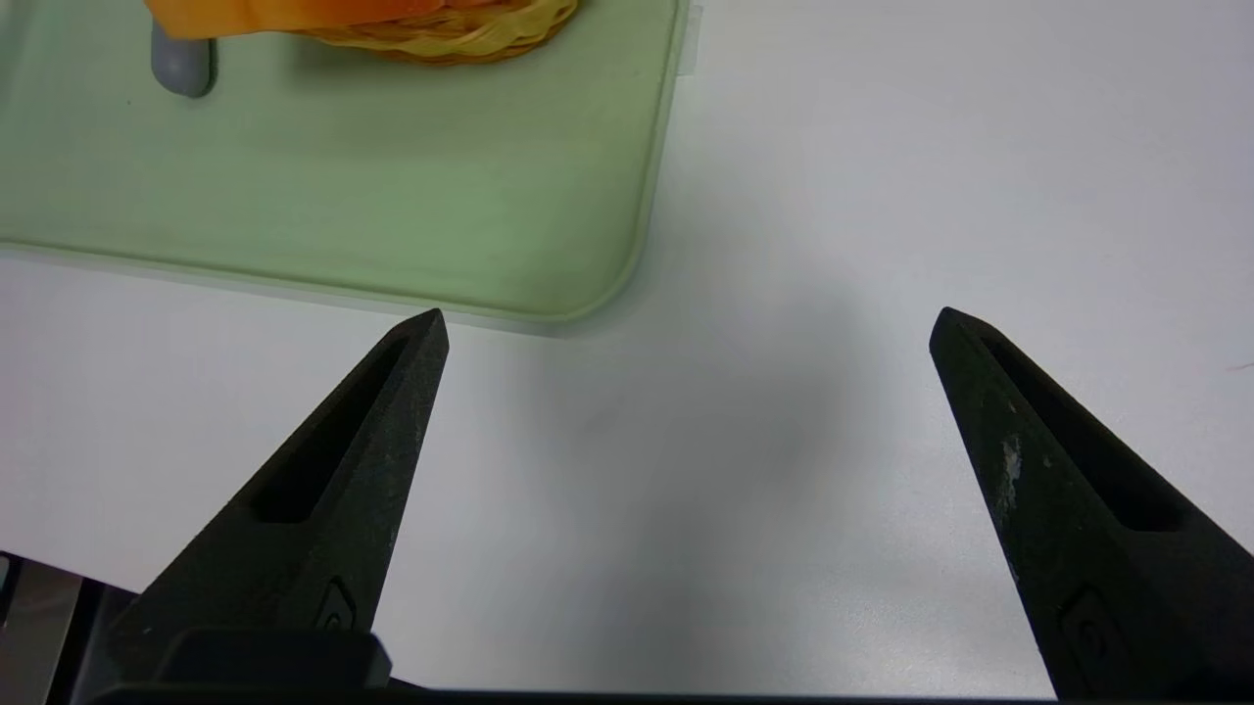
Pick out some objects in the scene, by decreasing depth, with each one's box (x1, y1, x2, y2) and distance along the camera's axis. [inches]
green tray: [0, 0, 687, 320]; 10.2 in
yellow wicker basket: [297, 0, 579, 66]; 9.2 in

